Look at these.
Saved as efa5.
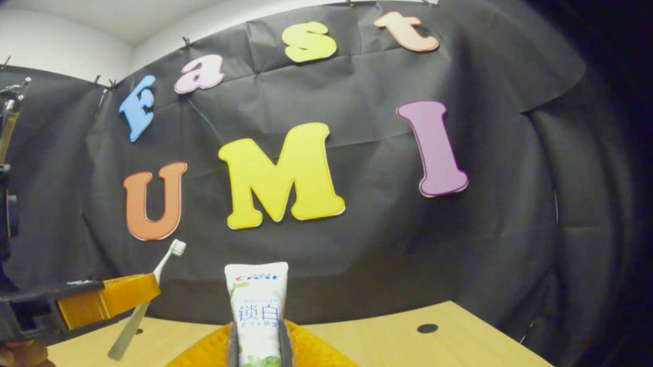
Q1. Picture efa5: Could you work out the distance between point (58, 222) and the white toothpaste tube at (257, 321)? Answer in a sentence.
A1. The distance is about 1.248 metres.

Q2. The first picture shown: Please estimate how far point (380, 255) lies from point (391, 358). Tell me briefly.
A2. Around 0.301 metres, point to point.

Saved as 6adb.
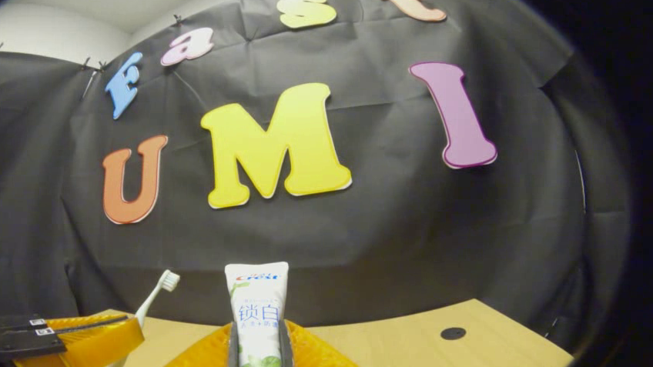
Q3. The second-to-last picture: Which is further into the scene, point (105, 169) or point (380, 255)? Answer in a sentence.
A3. The more distant is point (105, 169).

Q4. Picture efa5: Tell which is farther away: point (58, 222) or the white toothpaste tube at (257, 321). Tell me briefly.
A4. Farther: point (58, 222)

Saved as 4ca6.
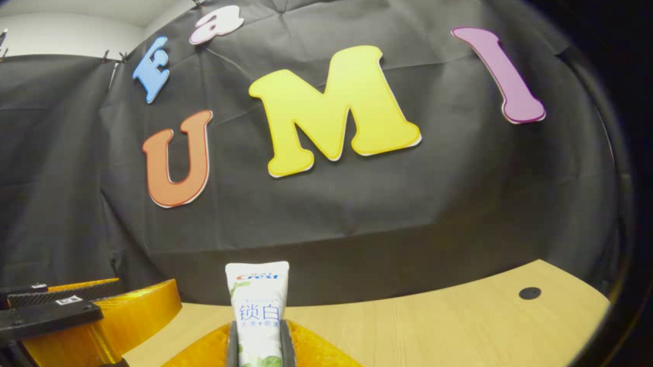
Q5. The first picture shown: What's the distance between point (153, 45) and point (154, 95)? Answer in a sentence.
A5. The distance is about 1.306 metres.

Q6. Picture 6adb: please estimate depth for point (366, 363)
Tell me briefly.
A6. About 0.302 metres from the camera.

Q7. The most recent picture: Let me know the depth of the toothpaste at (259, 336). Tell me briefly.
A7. 0.096 metres from the camera.

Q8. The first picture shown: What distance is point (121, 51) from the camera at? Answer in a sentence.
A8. The camera is 1.357 metres from point (121, 51).

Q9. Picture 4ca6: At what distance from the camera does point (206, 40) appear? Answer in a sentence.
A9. I'd say 0.693 metres.

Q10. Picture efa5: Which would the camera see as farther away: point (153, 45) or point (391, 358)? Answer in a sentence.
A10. Point (153, 45) is more distant.

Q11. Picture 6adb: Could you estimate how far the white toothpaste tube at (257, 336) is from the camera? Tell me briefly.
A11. Roughly 0.094 metres.

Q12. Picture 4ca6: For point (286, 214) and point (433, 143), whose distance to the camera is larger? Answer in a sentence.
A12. I'd go with point (286, 214).

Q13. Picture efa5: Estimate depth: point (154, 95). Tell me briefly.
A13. Depth: 0.882 metres.

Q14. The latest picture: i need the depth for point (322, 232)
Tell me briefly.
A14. 0.522 metres, roughly.

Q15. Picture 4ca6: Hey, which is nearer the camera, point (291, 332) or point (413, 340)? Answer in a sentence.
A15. Point (291, 332) is nearer.

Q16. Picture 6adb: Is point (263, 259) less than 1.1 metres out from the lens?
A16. yes

